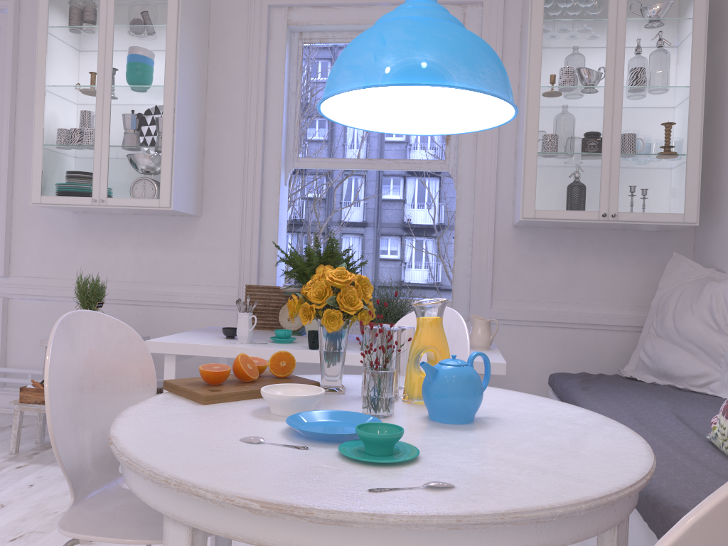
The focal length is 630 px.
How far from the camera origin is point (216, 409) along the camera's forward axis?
144 cm

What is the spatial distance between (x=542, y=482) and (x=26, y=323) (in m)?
3.71

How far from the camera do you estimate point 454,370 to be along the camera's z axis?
140cm

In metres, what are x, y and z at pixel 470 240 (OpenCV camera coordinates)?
(0.60, -0.18, 3.53)

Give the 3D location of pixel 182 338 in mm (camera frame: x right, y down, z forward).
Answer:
(-819, 293, 2841)

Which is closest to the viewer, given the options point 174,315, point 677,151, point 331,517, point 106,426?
point 331,517

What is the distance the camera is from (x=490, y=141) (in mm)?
3478

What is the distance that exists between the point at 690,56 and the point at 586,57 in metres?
0.47

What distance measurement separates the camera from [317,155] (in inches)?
149

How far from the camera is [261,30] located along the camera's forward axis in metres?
3.67

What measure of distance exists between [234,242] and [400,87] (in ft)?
6.33

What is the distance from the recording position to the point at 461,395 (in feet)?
4.50

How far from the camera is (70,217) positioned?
384 centimetres

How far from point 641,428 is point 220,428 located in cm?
143

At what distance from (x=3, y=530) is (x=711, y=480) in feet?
7.34

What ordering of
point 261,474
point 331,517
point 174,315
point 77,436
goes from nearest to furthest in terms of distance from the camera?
point 331,517 → point 261,474 → point 77,436 → point 174,315

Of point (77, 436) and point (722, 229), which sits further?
point (722, 229)

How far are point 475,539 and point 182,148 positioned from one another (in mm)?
2966

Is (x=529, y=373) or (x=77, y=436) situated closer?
(x=77, y=436)

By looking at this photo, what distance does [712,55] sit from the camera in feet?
10.5

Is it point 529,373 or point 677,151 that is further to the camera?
point 529,373

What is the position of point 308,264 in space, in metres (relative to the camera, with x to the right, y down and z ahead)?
(-0.27, -0.04, 3.04)

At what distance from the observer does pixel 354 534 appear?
0.89 m
